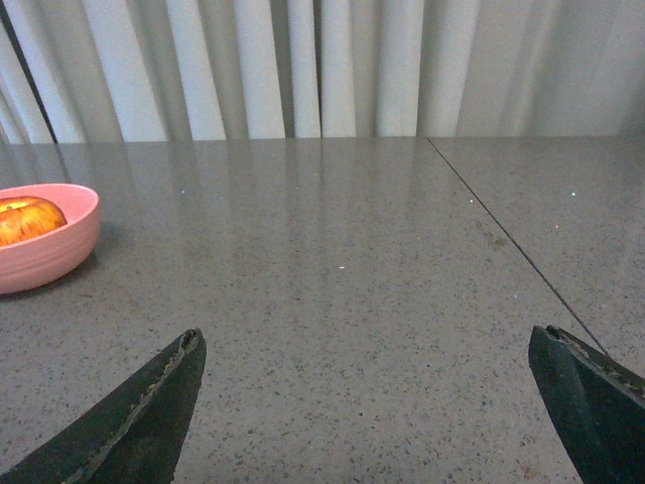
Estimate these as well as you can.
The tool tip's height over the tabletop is 12.5 cm.
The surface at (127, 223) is 0.0 cm above the tabletop.
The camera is 19.5 cm above the tabletop.
